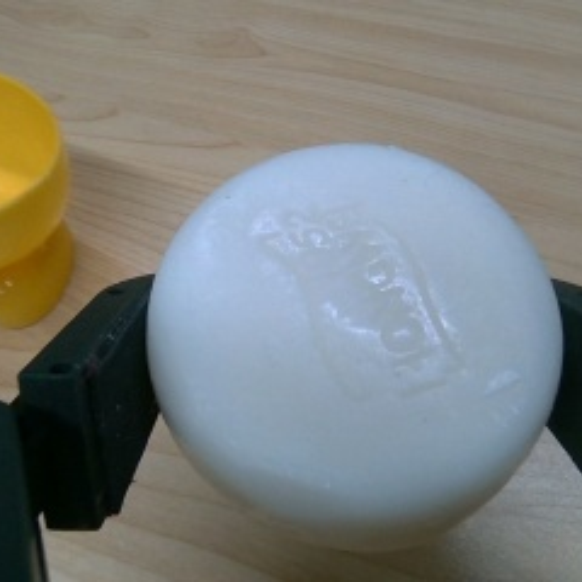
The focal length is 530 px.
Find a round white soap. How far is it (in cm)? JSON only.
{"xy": [355, 323], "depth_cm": 6.6}
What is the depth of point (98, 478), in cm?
6.9
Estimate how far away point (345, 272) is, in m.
0.068
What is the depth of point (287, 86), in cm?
24.0
